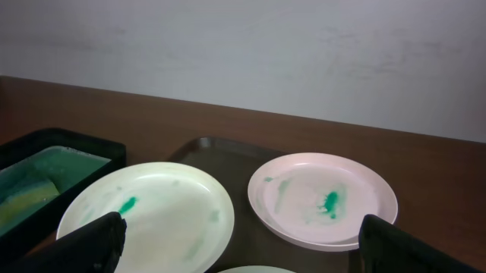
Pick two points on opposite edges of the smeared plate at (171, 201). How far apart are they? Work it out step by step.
Physical span ≈ 18.8 cm
Opposite edges: (63, 217), (233, 217)
Span in pixels = 233 − 63 = 170 px
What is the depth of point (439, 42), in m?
0.48
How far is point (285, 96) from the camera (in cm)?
61.4
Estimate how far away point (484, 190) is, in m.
0.39
